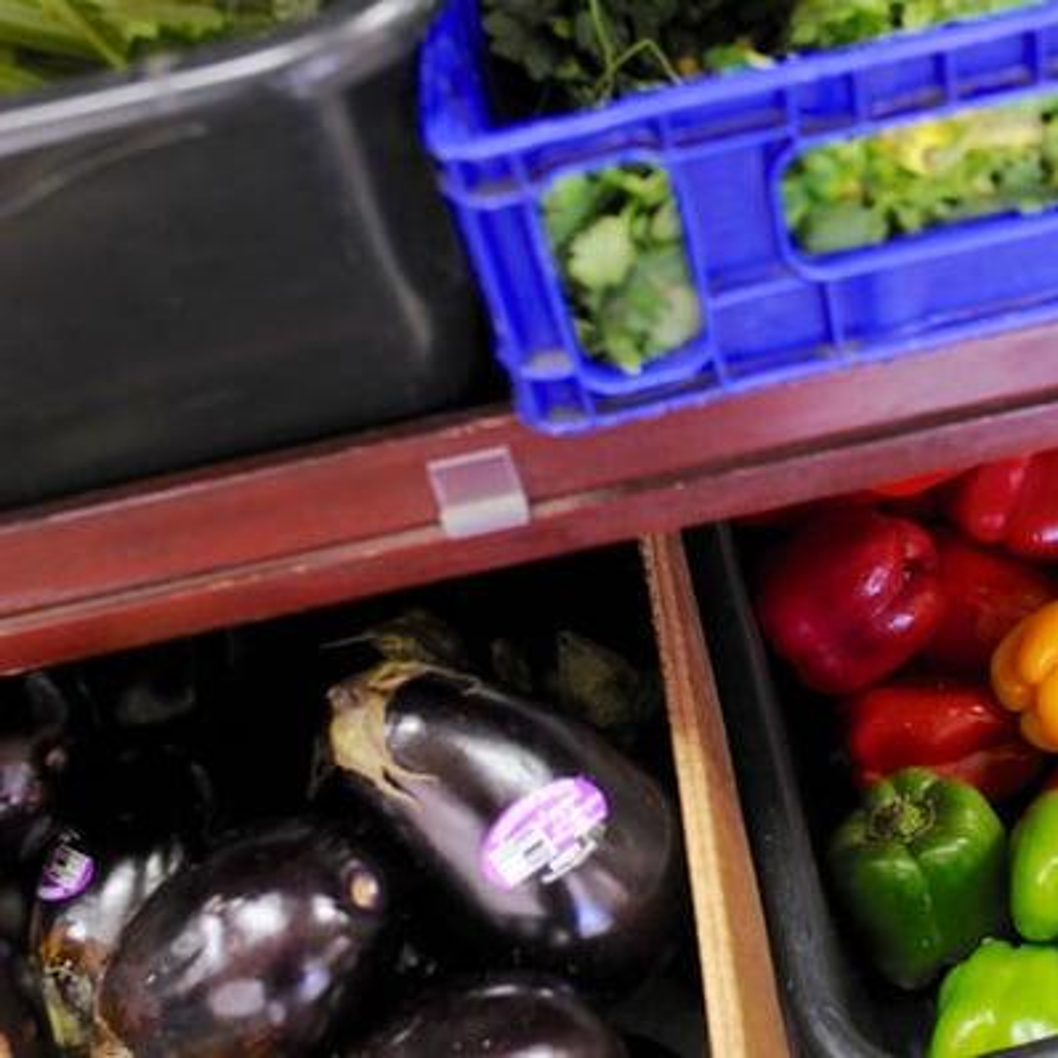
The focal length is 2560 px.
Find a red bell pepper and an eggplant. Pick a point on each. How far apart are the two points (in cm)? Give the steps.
Red bell pepper: at (939, 735), depth ≈ 126.5 cm
Eggplant: at (517, 822), depth ≈ 103.4 cm
Difference in the image plane ≈ 18.4 cm
Depth difference = 126.5 - 103.4 = 23.1 cm
Straight-line distance = √(difference in the image plane² + depth difference²) = √(18.4² + 23.1²) = 29.5 cm
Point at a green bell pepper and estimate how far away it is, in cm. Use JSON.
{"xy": [921, 873], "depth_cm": 118.1}
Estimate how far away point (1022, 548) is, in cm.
132.5
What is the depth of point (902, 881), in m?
1.179
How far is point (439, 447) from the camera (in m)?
0.900
